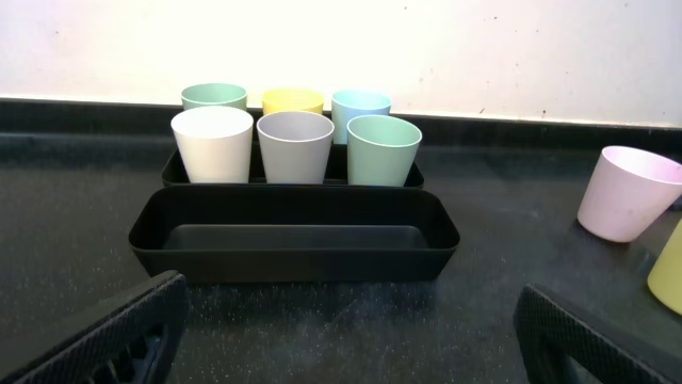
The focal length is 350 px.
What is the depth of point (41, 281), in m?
0.27
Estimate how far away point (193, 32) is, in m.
0.44
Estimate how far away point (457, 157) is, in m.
0.52
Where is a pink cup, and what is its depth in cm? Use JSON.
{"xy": [629, 192], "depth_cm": 34.9}
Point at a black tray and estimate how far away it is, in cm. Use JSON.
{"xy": [293, 251], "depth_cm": 26.8}
